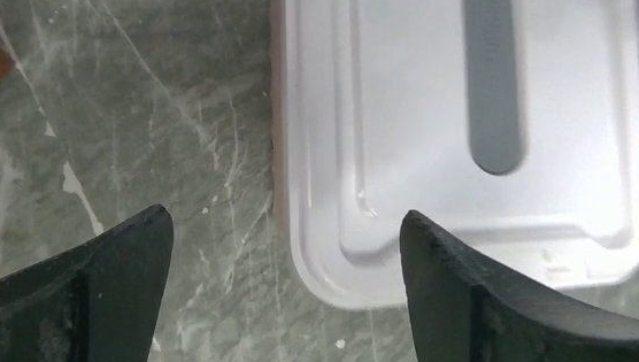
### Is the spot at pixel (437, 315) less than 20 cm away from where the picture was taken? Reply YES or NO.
YES

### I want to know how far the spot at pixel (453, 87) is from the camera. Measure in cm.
24.3

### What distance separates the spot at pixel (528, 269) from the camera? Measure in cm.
25.9

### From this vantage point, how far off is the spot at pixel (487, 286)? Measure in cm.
8.9

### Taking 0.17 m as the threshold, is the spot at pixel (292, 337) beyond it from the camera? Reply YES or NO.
YES

